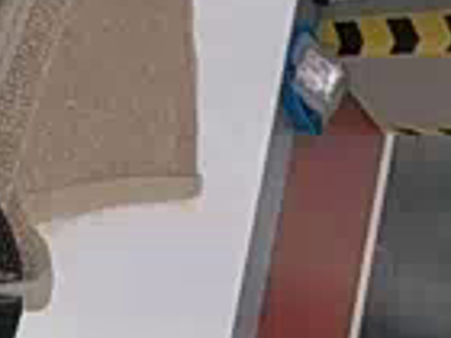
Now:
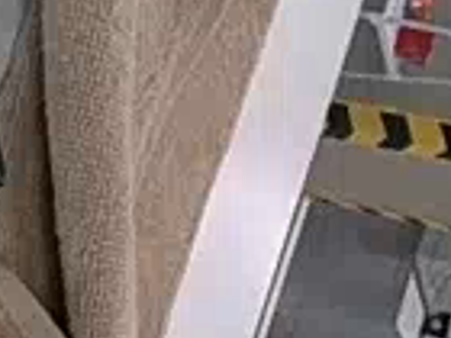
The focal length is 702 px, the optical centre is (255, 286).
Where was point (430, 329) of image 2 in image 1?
out of view
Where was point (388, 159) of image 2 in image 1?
out of view
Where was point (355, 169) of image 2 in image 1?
[430, 85]
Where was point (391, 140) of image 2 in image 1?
out of view
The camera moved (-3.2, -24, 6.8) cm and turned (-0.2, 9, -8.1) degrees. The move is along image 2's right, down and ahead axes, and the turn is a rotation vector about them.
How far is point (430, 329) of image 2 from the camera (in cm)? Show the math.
Same point in image 1: out of view, so can't triangulate
Depth by eye ≈ 904.6 cm
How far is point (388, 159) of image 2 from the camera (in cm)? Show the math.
Same point in image 1: out of view, so can't triangulate
Depth by eye ≈ 230.0 cm
